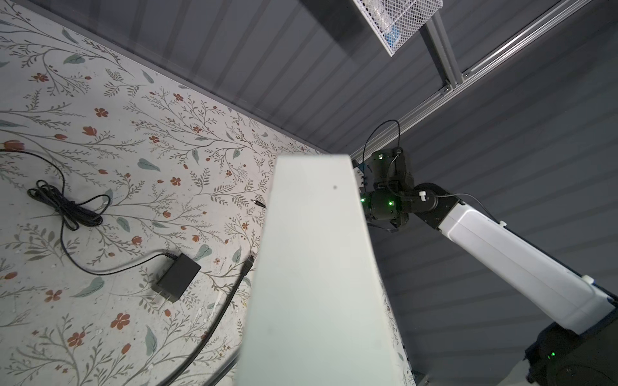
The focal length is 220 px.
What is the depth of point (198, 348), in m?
0.29
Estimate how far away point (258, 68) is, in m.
0.54
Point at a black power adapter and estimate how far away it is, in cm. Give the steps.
Pixel: (172, 284)
Edge pixels: (167, 270), (188, 286)
Size in the image = √((188 − 167)² + (286 − 270)²) = 26 px
Real size ≈ 3.4 cm
Distance = focal length × real size / size in the image = 220 × 3.4 / 26 = 28.8 cm
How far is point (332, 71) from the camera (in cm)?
58.8
